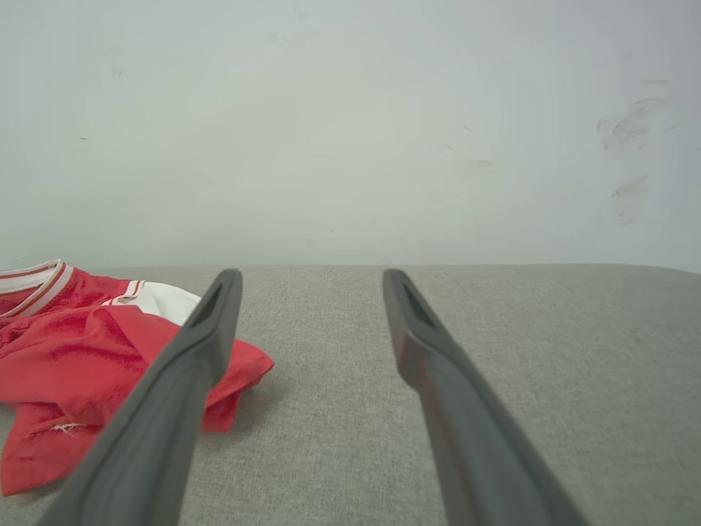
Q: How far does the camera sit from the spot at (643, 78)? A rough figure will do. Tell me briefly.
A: Estimated at 49 centimeters.
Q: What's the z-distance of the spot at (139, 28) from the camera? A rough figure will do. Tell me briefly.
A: It's roughly 49 centimeters from the lens.
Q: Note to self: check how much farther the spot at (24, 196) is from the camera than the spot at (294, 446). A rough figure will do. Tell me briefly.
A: I'd say 41 centimeters.
